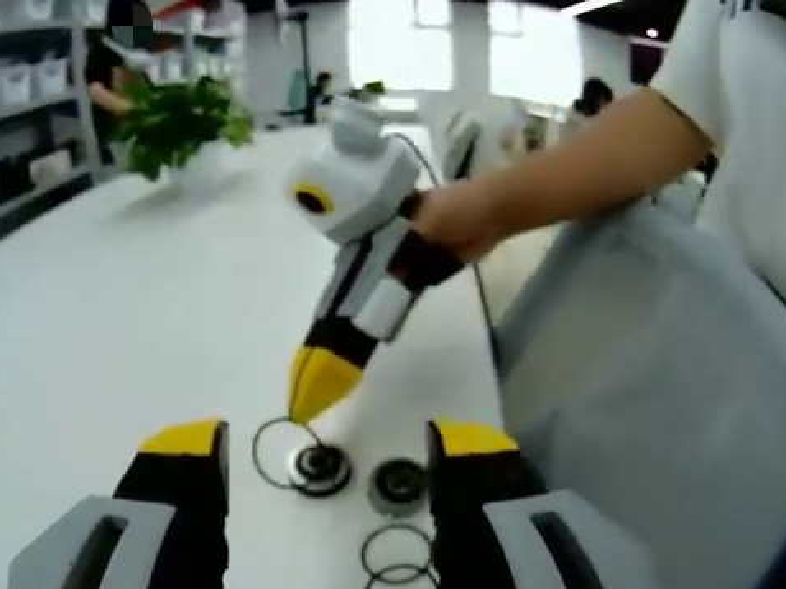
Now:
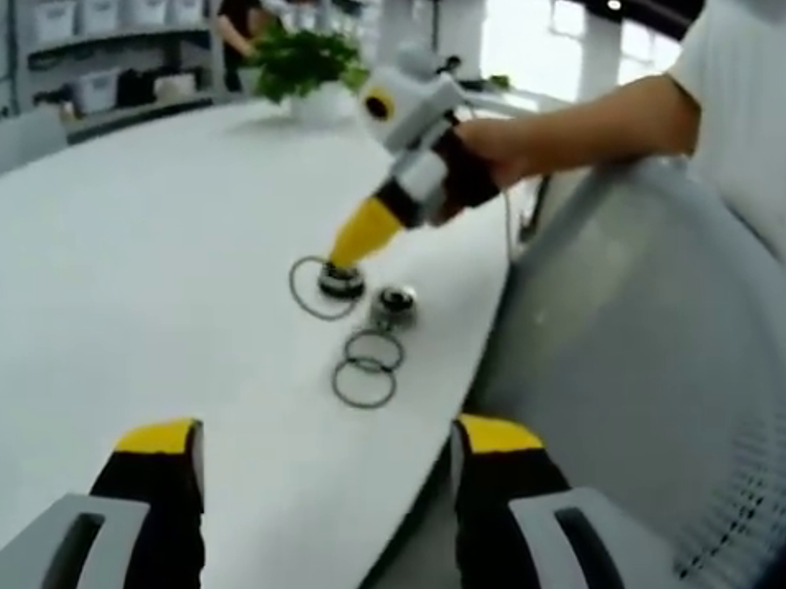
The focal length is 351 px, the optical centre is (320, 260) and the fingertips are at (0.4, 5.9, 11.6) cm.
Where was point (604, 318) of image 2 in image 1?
[612, 415]
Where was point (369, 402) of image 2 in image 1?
out of view
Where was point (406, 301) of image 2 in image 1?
[416, 484]
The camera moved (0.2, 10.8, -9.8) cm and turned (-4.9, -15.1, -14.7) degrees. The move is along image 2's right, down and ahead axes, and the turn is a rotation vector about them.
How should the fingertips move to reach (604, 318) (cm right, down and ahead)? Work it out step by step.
Same point in image 1: (612, 415)
Lens distortion: too large to triangulate
Depth by eye ~ 20.1 cm
Right of the camera ~ 21.7 cm
Down from the camera ~ 4.4 cm
From the fingertips = (right, down, depth) - fingertips = (21.7, 4.4, 20.1) - (0.4, 5.9, 11.6) = (21.3, -1.5, 8.5) cm
Would closing now pinch that exact spot? no
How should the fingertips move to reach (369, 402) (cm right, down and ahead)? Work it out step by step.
Same point in image 1: out of view, so can't triangulate
Depth by eye ~ 22.0 cm
Right of the camera ~ 3.3 cm
Down from the camera ~ 9.4 cm
From the fingertips = (right, down, depth) - fingertips = (3.3, 9.4, 22.0) - (0.4, 5.9, 11.6) = (2.9, 3.5, 10.4) cm
Would closing now pinch that exact spot? no
